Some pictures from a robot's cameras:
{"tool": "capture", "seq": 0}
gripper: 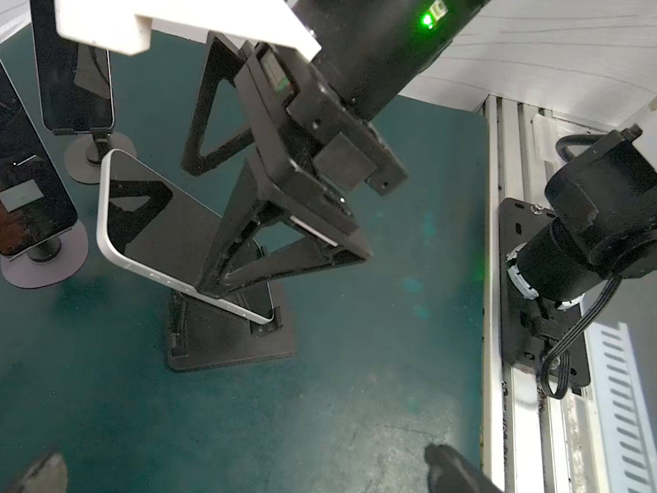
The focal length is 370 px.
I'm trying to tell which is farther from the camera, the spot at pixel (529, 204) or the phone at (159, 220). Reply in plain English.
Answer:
Looks like the spot at pixel (529, 204).
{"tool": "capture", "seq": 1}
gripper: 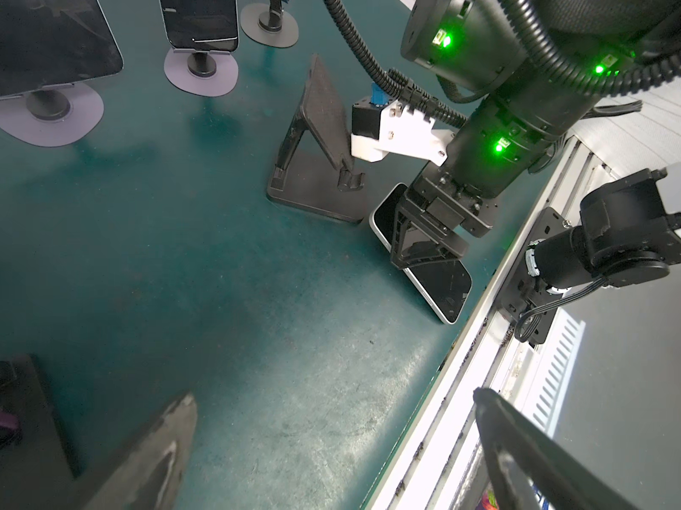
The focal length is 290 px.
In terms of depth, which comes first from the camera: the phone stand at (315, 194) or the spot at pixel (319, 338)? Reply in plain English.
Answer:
The spot at pixel (319, 338) is nearer the lens.
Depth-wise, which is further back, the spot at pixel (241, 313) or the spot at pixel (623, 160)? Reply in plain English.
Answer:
Probably the spot at pixel (623, 160).
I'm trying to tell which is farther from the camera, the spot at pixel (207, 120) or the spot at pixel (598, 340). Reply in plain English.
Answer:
The more distant is the spot at pixel (598, 340).
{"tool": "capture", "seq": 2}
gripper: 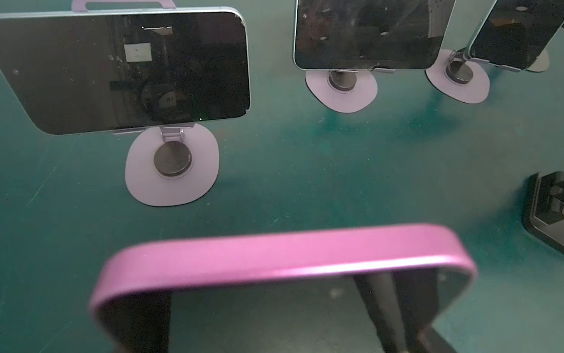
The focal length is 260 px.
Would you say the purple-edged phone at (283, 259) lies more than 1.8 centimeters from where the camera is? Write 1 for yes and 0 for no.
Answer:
1
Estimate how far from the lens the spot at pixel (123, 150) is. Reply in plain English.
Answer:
24.7 centimeters.
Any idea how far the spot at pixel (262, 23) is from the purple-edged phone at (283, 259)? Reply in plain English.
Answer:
About 36.0 centimeters, straight-line.
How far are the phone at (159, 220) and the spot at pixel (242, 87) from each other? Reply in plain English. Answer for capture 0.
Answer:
Around 9.5 centimeters.
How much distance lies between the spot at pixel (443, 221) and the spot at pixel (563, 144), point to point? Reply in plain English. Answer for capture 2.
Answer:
Looks like 19.8 centimeters.
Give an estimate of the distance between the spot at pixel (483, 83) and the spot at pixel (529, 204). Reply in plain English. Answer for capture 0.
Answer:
Approximately 21.8 centimeters.
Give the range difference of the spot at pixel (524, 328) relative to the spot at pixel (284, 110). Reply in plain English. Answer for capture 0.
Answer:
About 26.6 centimeters further away.
